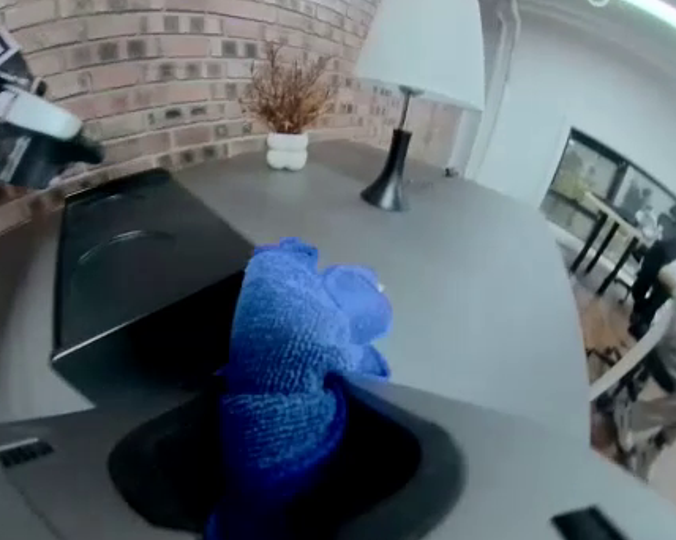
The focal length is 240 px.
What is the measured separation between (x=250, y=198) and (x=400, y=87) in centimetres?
31.8

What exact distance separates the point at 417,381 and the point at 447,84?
1.100 ft

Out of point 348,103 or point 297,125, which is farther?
point 348,103

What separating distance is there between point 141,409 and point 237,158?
25.59 inches

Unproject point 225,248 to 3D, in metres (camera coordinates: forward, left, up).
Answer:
(0.149, 0.077, 0.014)

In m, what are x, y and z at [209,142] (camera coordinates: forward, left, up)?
(0.583, 0.369, 0.385)

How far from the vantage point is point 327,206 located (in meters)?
0.405

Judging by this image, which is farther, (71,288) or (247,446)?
(71,288)

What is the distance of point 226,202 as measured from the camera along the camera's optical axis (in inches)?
14.14

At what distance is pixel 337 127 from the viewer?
1.013 metres

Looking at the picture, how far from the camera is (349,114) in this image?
3.404ft

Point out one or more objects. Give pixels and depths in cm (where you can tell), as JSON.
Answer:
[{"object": "bunched cloth", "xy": [288, 348]}, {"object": "tray", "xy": [135, 261], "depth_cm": 12.1}]

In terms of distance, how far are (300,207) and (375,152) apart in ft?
1.859

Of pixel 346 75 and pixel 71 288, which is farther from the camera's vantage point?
pixel 346 75

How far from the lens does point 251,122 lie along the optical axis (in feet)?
2.174

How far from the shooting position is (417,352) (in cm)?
21.5

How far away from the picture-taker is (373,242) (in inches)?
13.36

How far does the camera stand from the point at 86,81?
9.36 inches
